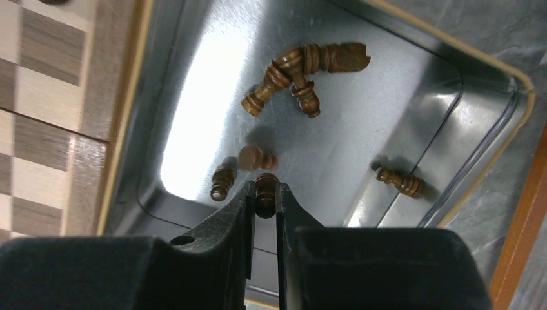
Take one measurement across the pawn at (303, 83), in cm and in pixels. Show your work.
Real span ≈ 4.1 cm
Endpoints: (286, 53), (319, 113)
Span in pixels = √((319 − 286)² + (113 − 53)²) = 68 px
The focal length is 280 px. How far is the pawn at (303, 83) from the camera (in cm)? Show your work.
Depth = focal length × real span / span in pixels = 280 × 4.1 / 68 = 16.9 cm
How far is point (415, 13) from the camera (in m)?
0.167
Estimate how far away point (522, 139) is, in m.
0.203
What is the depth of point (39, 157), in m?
0.168
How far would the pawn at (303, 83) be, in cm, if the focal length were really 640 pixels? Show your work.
Depth = focal length × real span / span in pixels = 640 × 4.1 / 68 = 38.6 cm
